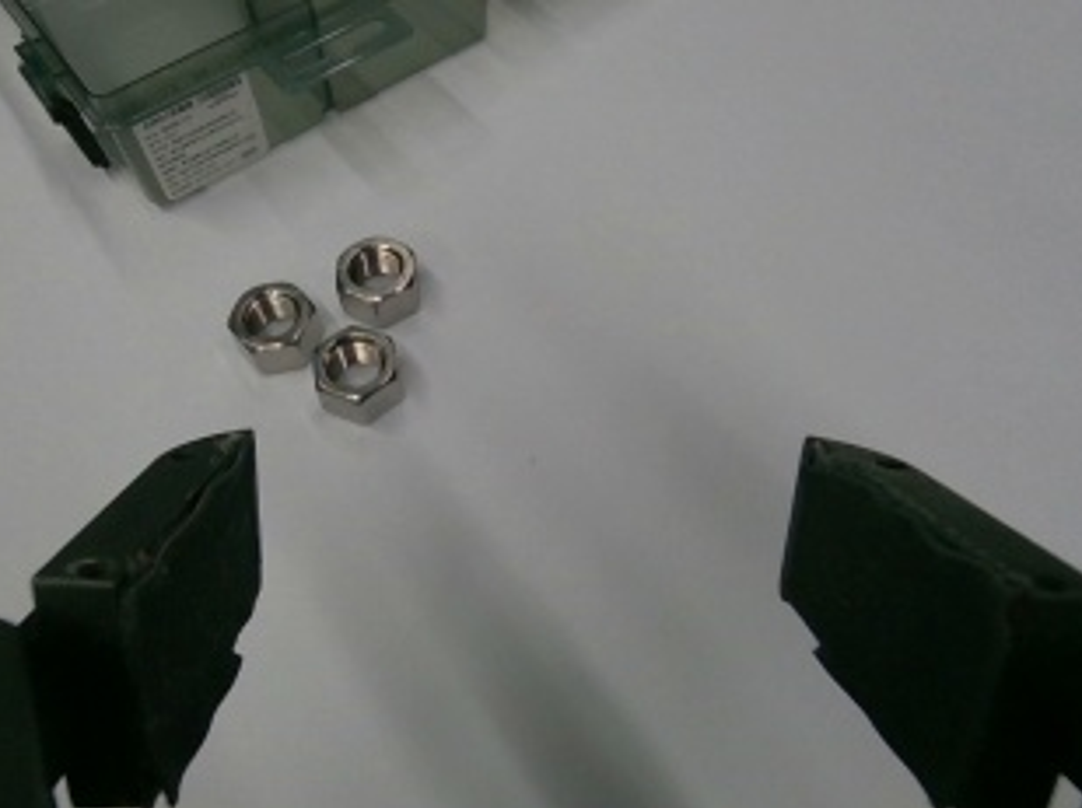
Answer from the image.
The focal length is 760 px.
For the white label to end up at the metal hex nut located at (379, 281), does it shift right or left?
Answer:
right
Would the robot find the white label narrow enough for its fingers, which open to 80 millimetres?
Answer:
yes
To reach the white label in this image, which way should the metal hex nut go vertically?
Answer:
up
